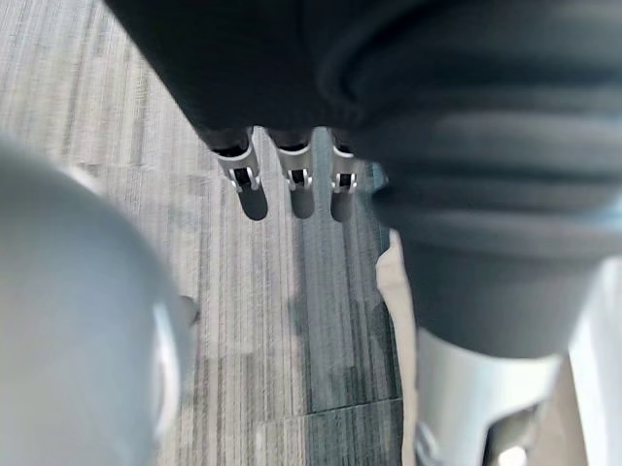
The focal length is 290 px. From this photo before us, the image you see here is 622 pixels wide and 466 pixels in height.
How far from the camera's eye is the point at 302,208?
0.650 ft

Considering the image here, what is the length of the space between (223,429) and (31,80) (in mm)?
707

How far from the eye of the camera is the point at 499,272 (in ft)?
0.198

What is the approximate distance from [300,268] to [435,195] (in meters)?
0.551

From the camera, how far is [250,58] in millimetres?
63

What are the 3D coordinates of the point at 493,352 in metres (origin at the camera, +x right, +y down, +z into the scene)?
(0.039, 0.025, 0.066)

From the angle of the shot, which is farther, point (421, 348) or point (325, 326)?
point (325, 326)

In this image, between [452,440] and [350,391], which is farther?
[350,391]

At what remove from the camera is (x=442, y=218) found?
0.061m

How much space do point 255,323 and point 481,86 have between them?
55.1 centimetres

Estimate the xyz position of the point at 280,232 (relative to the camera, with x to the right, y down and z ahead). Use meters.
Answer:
(-0.081, -0.020, 0.611)

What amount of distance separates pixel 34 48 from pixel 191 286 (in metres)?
0.541

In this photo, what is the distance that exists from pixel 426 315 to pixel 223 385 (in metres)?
0.527

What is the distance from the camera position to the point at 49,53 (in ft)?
1.795

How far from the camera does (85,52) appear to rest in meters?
0.573

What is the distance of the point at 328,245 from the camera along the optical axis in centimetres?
63.8

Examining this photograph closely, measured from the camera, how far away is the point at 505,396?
6.9 cm

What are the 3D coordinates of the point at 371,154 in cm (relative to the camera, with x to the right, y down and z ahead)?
(1.2, -1.9, 6.5)

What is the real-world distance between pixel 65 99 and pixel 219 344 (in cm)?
52.8

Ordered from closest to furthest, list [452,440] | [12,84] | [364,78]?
1. [364,78]
2. [452,440]
3. [12,84]

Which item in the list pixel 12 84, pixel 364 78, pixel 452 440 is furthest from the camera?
pixel 12 84

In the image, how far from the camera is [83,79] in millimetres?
557

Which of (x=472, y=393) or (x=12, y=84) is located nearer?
(x=472, y=393)
